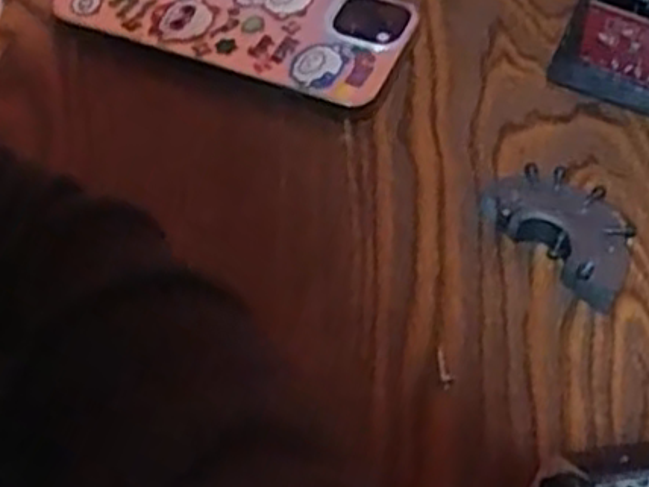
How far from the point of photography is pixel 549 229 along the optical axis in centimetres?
33.9

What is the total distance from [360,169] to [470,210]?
47 mm

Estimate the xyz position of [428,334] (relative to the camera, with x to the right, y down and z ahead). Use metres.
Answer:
(0.036, 0.031, 0.329)

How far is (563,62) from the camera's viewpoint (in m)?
0.397

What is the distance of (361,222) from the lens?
1.210 feet

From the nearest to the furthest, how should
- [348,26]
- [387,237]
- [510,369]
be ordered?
1. [510,369]
2. [387,237]
3. [348,26]

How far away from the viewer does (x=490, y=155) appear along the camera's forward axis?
0.381 metres

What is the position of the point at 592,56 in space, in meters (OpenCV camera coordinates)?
(0.109, -0.076, 0.387)

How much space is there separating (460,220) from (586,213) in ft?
0.155

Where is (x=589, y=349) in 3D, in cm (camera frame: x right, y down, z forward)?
(9.0, 3.6, 32.1)

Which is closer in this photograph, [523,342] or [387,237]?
[523,342]

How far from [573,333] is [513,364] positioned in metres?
0.025

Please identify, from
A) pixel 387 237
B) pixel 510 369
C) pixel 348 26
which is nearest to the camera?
pixel 510 369

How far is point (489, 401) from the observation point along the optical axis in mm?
307

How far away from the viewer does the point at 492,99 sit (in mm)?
400

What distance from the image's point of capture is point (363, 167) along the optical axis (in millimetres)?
376

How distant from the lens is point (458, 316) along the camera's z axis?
33.1cm

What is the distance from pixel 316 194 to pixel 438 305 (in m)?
0.077

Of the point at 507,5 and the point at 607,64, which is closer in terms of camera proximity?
the point at 607,64

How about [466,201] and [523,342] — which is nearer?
[523,342]

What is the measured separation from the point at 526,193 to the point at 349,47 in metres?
0.104

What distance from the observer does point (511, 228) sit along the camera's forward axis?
0.347 metres
